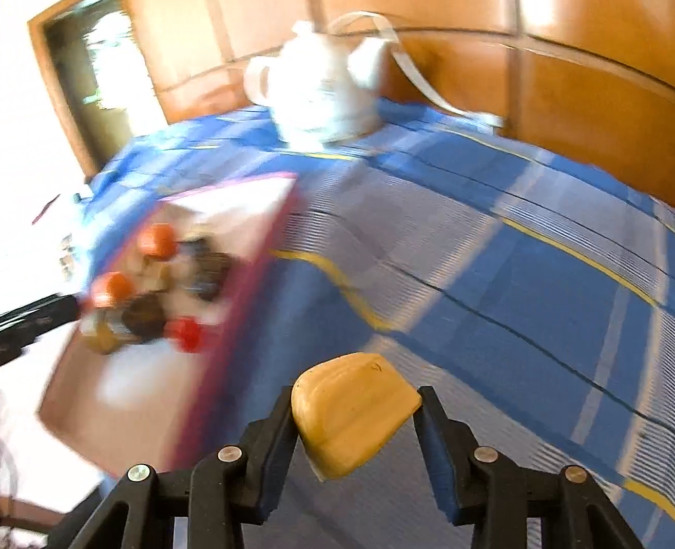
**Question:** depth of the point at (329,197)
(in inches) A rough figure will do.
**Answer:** roughly 11 in

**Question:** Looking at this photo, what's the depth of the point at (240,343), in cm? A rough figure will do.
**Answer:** roughly 20 cm

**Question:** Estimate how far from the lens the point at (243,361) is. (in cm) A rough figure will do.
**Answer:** roughly 19 cm

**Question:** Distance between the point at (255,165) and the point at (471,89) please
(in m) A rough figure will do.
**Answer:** roughly 0.35 m

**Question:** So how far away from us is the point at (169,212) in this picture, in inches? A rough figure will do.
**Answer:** roughly 14 in

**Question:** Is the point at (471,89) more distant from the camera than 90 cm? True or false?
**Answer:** false

